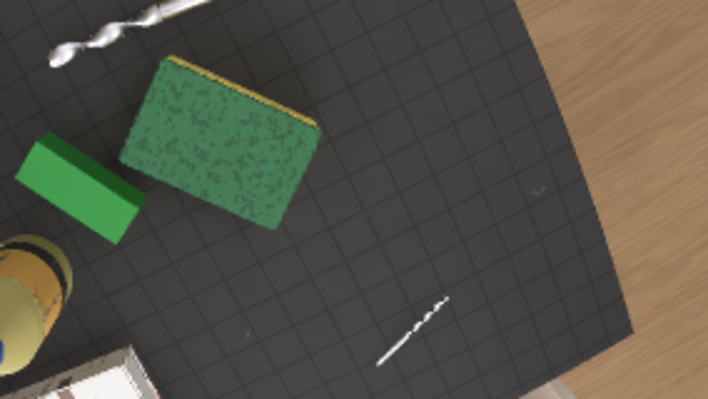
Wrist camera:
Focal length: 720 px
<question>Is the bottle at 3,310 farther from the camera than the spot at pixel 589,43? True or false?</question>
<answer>False</answer>
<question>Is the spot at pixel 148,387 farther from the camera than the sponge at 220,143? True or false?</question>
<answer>True</answer>
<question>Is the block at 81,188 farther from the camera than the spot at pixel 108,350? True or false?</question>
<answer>False</answer>
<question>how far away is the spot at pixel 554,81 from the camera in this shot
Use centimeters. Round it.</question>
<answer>About 107 cm</answer>
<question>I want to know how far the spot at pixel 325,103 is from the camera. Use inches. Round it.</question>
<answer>About 16 in</answer>
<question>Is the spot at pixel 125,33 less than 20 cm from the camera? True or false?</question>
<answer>False</answer>
